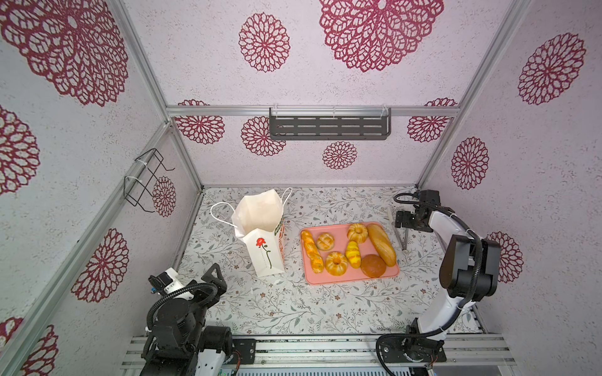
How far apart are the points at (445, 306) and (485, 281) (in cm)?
11.2
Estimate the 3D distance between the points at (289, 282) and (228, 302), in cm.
23.4
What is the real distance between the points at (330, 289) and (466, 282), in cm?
48.1
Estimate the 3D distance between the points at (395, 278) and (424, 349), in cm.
26.7
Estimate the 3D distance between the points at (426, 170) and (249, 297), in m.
1.04
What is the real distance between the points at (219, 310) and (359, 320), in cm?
50.2
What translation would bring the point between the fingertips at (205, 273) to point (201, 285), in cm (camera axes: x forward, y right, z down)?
-10.4, 3.3, 0.2
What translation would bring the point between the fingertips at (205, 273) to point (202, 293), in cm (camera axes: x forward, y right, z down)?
-10.2, 3.6, 2.0
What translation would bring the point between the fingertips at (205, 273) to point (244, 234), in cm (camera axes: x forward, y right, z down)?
8.5, 9.1, -9.8
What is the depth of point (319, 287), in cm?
89.7
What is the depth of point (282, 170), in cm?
120.7
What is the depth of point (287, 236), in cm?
104.9
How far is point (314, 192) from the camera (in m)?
1.22
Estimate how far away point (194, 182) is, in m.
1.23
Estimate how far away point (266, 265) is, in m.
0.89
